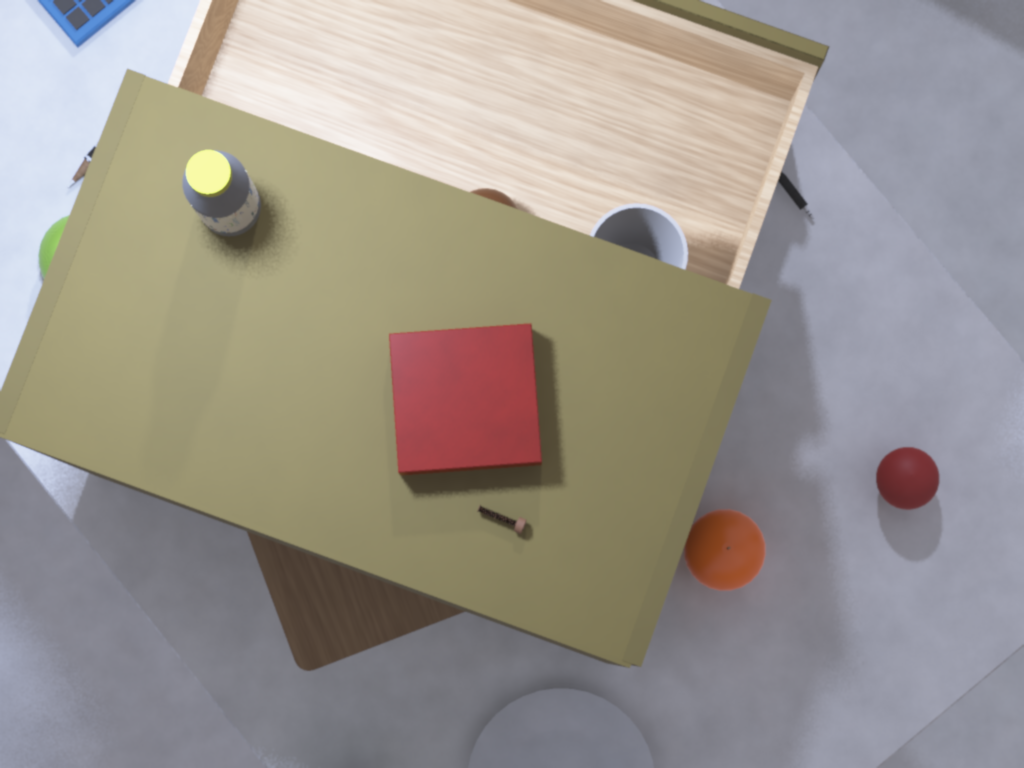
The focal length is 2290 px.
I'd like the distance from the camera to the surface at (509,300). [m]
1.69 m or so.
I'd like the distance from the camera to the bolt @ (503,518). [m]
1.66 m or so.
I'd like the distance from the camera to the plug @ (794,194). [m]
2.11 m or so.
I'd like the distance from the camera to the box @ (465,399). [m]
1.65 m or so.
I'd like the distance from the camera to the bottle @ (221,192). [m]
1.58 m or so.
